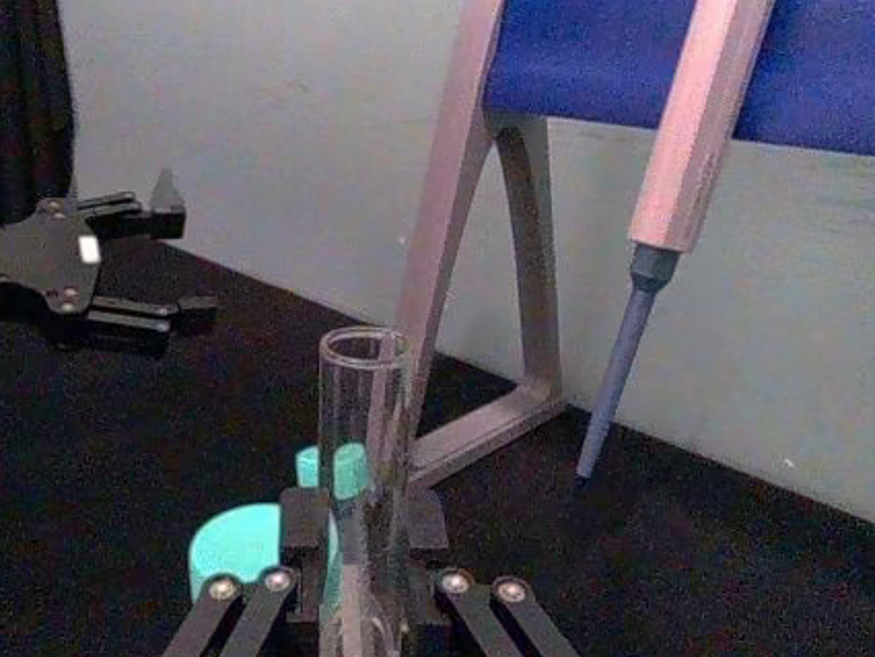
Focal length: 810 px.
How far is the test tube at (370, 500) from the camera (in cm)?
13.9
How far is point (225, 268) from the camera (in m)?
0.799
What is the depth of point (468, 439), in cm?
46.7
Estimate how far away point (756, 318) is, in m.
0.440
